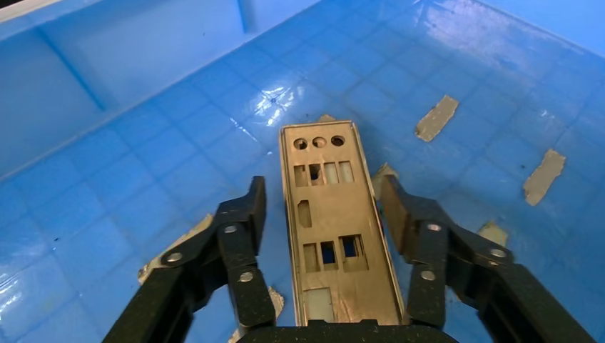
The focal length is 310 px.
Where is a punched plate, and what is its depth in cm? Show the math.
Position in the image: (343, 274)
Endpoints: (288, 230), (379, 221)
Apparent size = √((379 − 288)² + (230 − 221)²) = 91 px
Actual size ≈ 4.6 cm
Distance = focal length × actual size / apparent size = 310 × 4.6 / 91 = 15.7 cm
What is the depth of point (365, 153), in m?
0.202
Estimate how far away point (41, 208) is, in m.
0.185
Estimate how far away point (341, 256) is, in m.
0.151
